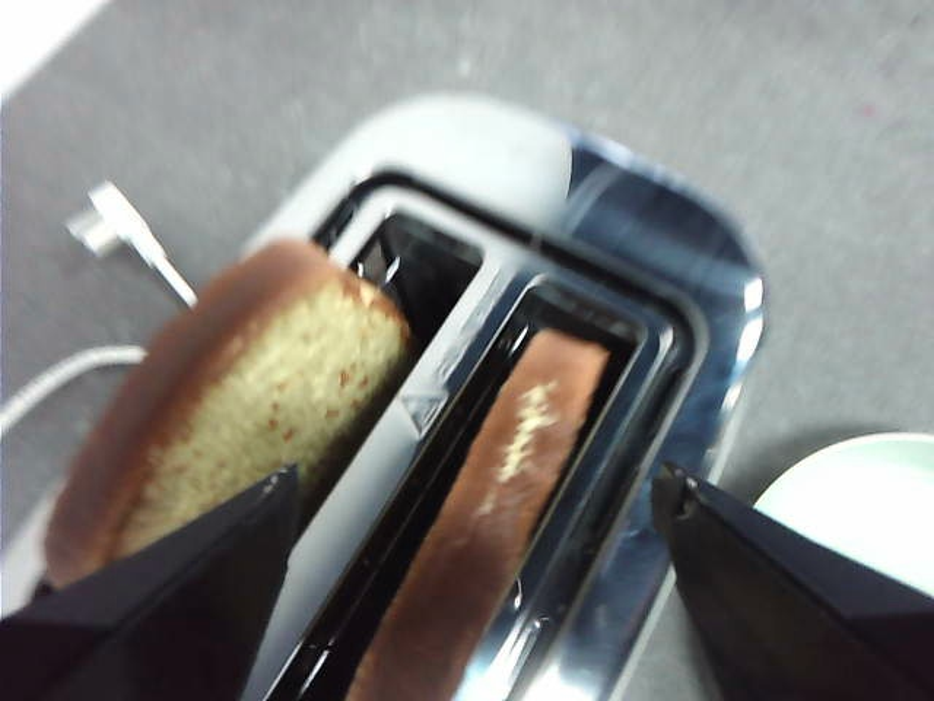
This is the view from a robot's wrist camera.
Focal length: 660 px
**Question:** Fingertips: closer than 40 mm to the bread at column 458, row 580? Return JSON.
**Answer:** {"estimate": true}

